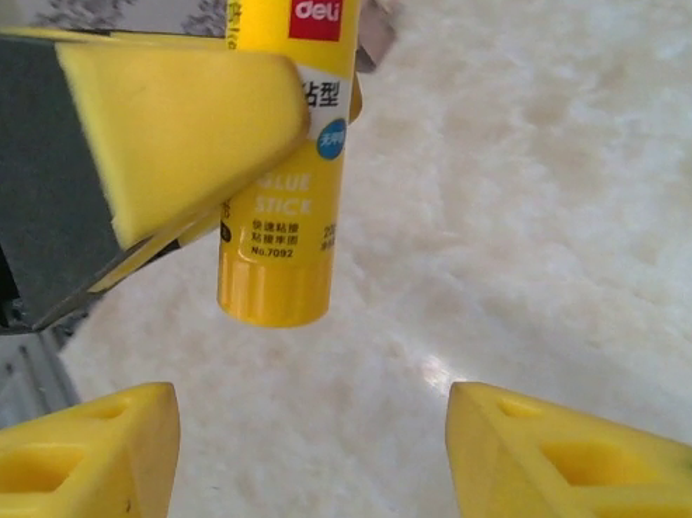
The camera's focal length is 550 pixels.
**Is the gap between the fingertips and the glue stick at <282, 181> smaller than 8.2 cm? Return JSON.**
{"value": true}

